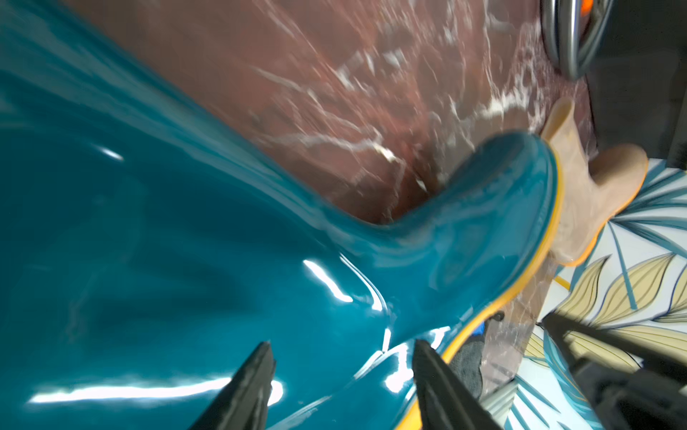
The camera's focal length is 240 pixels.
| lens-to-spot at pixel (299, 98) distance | 12.7cm |
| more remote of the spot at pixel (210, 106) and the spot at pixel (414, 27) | The spot at pixel (414, 27) |
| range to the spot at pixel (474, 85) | 21.7cm |
